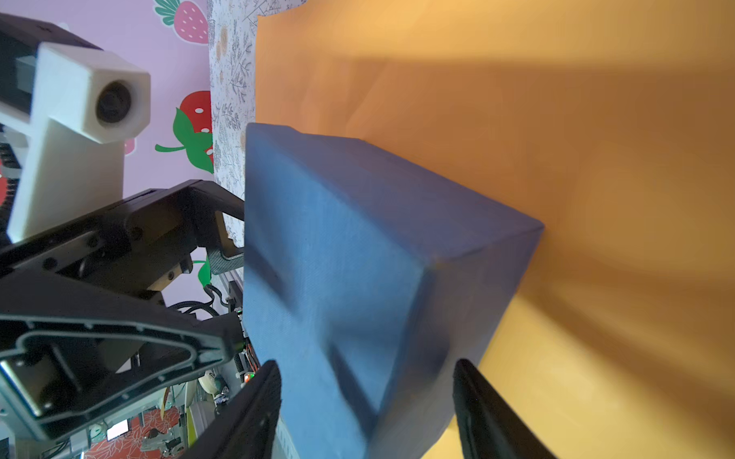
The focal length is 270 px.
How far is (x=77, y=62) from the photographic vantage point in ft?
0.356

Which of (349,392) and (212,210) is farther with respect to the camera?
(212,210)

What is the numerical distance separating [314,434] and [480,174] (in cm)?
12.9

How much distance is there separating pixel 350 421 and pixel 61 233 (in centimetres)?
16.1

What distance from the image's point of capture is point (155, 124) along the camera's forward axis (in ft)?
1.759

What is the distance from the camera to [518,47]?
0.348 feet

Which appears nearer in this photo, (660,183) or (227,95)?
(660,183)

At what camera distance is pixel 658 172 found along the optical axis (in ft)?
0.268

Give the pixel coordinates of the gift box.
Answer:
(340, 258)

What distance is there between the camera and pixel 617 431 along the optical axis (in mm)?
98

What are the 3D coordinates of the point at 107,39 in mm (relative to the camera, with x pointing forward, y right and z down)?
(456, -446, -306)

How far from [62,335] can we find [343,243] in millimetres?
109

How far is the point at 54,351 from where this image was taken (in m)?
0.106

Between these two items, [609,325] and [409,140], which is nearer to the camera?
[609,325]

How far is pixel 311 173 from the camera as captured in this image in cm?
10.0

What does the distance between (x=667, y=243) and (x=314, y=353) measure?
0.399 ft

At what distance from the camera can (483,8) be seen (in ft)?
0.375

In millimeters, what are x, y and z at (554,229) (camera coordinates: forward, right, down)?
(105, 72, 0)
